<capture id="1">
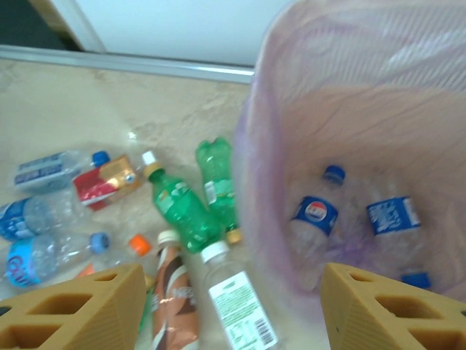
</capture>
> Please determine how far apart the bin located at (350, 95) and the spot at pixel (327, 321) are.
10.5 inches
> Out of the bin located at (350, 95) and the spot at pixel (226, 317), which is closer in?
the bin located at (350, 95)
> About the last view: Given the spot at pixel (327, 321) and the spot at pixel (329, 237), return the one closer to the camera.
the spot at pixel (327, 321)
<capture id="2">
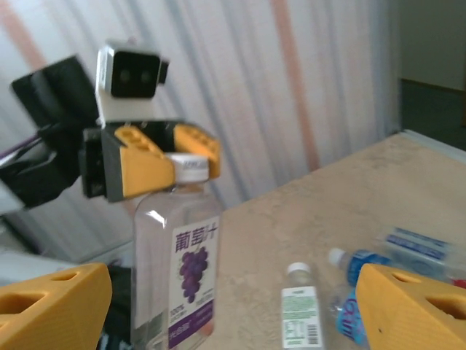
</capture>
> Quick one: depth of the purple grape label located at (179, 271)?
8.3 inches
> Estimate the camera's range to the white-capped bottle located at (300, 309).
16.9 inches
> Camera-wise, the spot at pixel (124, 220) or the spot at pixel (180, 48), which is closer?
the spot at pixel (180, 48)
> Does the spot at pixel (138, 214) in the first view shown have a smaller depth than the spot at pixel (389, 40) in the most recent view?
yes
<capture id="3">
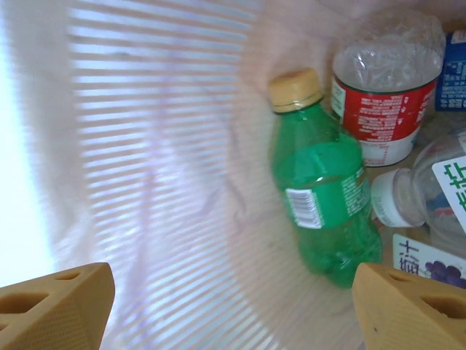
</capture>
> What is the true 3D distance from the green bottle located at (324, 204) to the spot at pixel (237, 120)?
3.0 inches
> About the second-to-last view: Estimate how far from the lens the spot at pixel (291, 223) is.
25.3 inches
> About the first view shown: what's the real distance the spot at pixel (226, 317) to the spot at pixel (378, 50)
13.3 inches
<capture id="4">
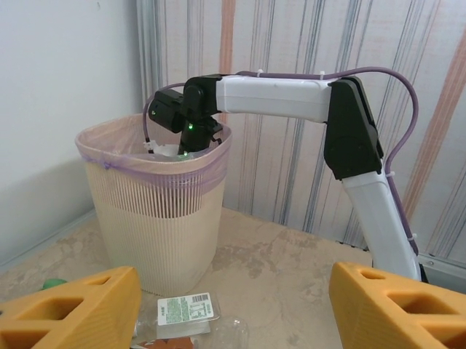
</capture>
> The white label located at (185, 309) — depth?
19.2 inches
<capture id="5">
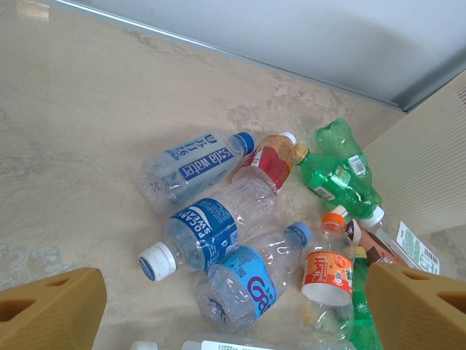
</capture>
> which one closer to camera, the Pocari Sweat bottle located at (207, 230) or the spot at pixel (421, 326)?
the spot at pixel (421, 326)
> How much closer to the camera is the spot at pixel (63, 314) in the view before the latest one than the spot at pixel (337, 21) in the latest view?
22.1 inches
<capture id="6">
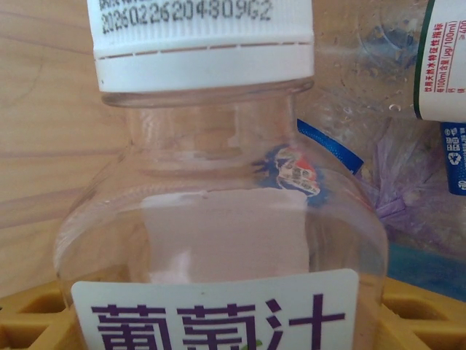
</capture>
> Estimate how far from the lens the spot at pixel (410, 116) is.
7.3 inches
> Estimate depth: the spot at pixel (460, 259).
7.3 inches
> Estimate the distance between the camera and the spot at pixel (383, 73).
7.1 inches
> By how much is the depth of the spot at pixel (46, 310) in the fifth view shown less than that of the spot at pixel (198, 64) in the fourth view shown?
29.1 inches
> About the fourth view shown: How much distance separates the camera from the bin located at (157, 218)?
18.0 inches
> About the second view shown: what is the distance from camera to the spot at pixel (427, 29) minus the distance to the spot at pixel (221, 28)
66.9 inches
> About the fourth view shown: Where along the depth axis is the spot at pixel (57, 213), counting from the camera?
30.8 inches
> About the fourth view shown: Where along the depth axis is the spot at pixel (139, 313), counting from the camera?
19.2 inches
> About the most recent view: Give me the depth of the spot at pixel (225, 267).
2.0 inches
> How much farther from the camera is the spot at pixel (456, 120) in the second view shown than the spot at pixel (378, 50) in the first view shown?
69.7 inches
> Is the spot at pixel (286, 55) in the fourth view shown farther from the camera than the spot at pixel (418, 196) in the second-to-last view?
yes
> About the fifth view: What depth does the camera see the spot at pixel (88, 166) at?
12.0 inches
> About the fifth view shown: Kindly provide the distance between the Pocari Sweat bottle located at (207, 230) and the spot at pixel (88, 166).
6.0 inches
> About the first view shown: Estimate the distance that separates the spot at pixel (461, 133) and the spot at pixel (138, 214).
17.6 inches
